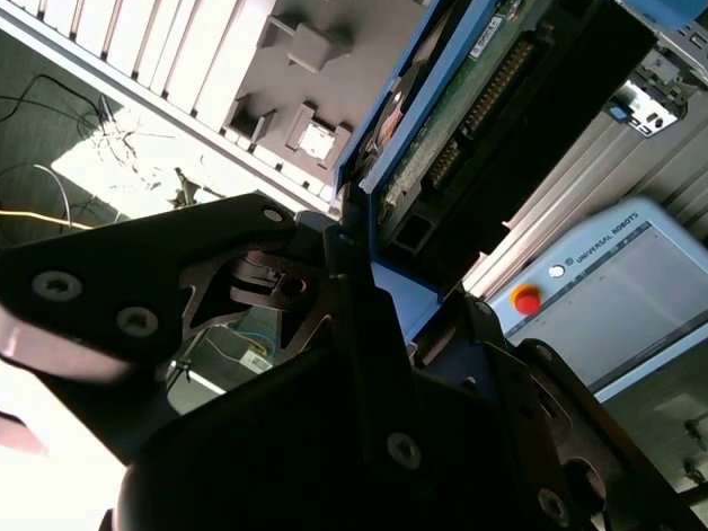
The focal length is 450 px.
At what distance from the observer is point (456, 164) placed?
0.113 metres

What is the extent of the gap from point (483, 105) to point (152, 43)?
52.4 cm

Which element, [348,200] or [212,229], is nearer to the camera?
[212,229]

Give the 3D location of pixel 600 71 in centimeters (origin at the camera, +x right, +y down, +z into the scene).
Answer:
(5.5, -4.3, 9.7)

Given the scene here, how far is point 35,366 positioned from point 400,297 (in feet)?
0.285

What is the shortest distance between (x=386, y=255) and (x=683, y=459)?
2.267 meters

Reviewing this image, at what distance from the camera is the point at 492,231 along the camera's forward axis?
0.389 ft

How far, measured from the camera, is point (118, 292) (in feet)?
0.235

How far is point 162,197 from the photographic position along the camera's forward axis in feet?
5.118

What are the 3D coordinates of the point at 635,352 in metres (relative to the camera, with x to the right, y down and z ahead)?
(0.369, 0.114, 0.579)

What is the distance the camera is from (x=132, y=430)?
64 millimetres

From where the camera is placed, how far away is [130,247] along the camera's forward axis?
0.081 metres

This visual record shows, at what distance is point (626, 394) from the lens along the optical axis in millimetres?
1659

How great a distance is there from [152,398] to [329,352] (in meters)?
0.033

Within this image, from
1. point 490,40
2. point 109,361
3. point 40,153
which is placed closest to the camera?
point 109,361

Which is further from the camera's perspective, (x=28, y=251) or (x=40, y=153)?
(x=40, y=153)

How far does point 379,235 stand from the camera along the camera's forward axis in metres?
0.132

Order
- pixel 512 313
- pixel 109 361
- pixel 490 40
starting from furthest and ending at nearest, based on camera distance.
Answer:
pixel 512 313 > pixel 490 40 > pixel 109 361

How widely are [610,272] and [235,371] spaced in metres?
1.663

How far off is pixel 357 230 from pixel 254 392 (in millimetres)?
64

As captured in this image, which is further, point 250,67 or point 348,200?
point 250,67

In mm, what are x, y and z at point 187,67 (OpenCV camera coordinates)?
(-193, -230, 513)

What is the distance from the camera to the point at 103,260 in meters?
0.076
